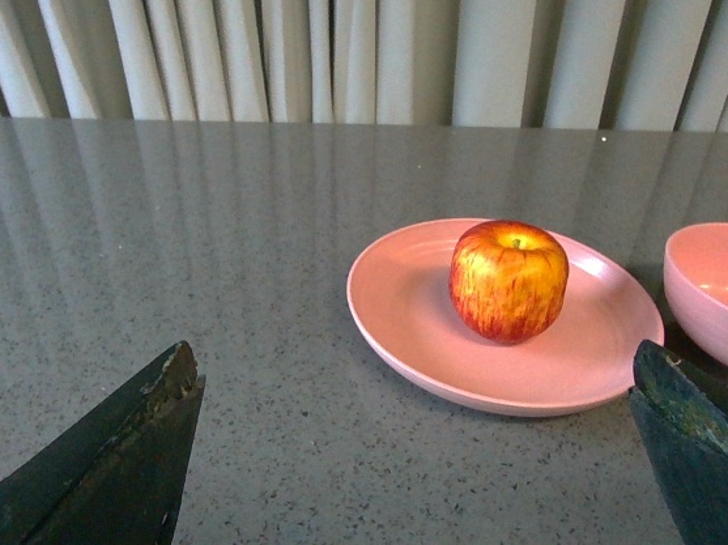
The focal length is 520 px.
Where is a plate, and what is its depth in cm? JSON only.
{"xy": [575, 367], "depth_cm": 30.6}
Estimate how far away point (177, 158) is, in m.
0.609
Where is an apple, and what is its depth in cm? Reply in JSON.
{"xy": [509, 271], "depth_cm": 29.0}
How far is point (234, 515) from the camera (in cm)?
22.8
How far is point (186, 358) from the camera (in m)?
0.092
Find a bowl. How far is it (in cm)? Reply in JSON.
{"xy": [720, 264], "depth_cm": 36.3}
